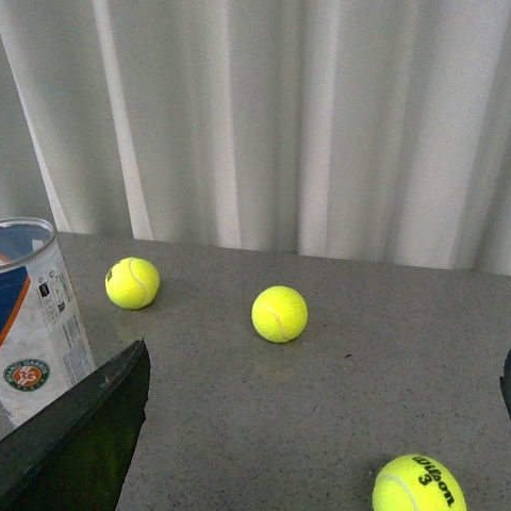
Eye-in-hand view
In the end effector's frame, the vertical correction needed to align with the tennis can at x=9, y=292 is 86 mm down.
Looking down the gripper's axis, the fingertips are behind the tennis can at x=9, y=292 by 151 mm.
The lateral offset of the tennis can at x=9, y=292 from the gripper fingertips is 188 mm to the left.
